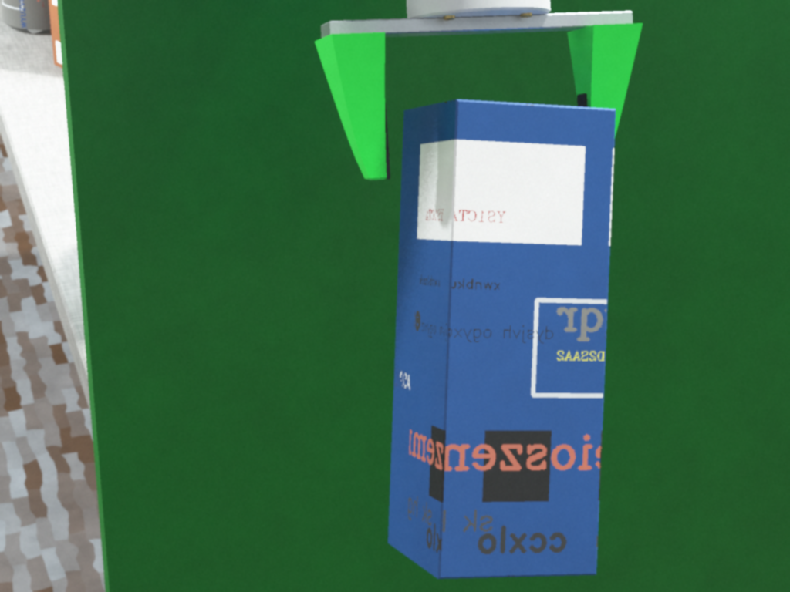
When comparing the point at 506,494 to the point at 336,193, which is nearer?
the point at 506,494

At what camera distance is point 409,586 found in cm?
104.3

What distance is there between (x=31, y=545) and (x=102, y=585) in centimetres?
13.9

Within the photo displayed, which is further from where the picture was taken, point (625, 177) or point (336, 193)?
point (625, 177)

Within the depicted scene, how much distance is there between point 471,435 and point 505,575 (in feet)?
0.196

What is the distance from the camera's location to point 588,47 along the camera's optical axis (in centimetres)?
69.6

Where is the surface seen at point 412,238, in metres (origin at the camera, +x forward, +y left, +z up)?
(0.704, -0.007, 0.025)

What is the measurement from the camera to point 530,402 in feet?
2.179

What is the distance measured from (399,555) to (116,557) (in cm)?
18.1

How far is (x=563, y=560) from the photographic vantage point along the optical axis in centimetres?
67.2

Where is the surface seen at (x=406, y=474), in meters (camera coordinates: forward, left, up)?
(0.703, -0.005, -0.077)

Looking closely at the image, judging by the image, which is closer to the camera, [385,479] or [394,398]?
[394,398]

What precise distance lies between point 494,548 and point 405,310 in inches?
4.48

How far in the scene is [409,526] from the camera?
698 millimetres

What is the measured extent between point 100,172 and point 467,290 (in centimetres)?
26.9

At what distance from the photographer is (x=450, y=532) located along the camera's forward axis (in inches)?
25.88

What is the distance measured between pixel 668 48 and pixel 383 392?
25.9 cm

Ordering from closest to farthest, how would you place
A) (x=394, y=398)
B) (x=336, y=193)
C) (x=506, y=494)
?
(x=506, y=494) < (x=394, y=398) < (x=336, y=193)

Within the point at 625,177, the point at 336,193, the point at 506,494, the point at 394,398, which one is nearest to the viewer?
the point at 506,494

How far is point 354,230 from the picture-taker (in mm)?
909

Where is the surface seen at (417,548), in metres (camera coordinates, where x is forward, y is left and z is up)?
(0.685, -0.010, -0.106)

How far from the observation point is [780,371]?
1062 mm

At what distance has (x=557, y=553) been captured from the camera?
2.201 ft
